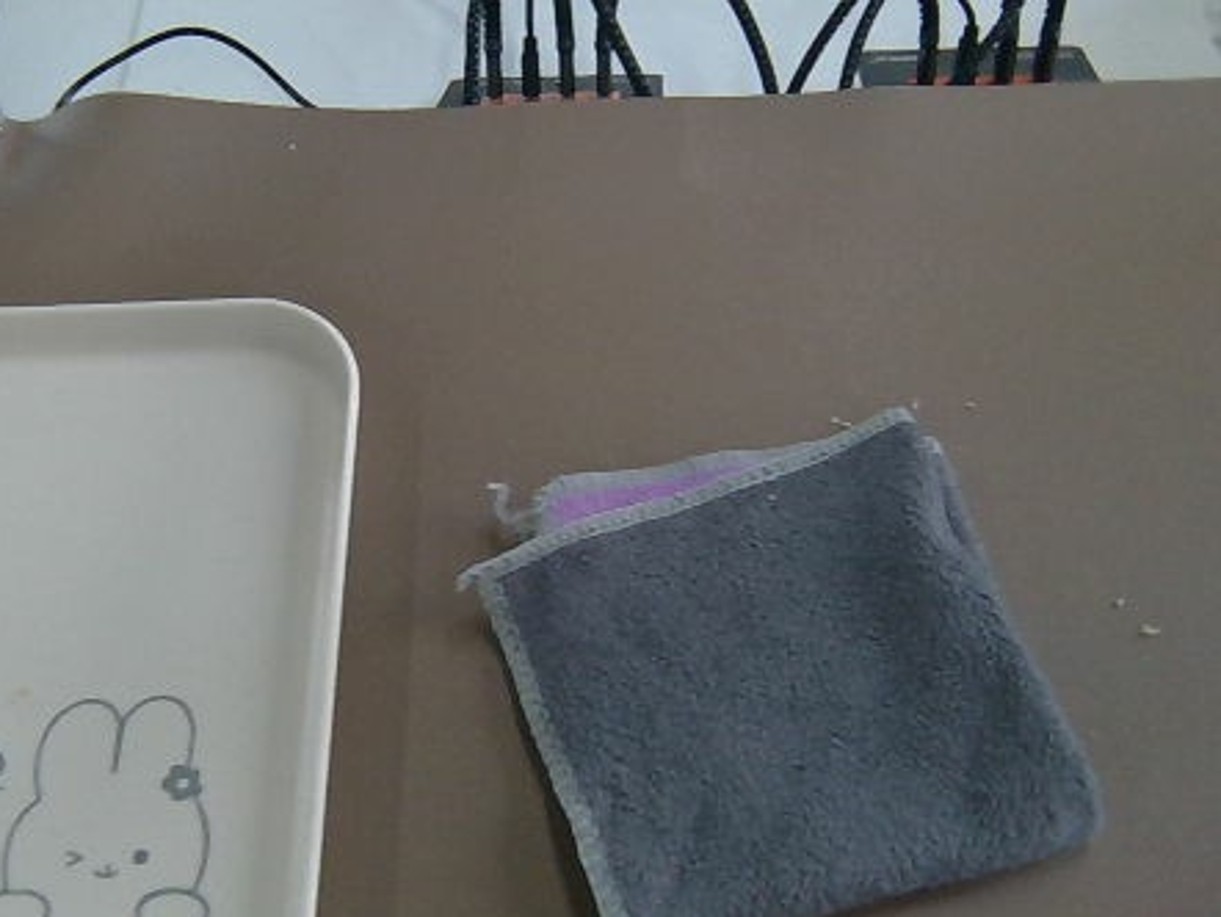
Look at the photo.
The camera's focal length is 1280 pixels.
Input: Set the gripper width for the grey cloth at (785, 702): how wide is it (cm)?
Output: 12 centimetres.
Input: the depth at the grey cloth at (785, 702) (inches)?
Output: 13 inches.
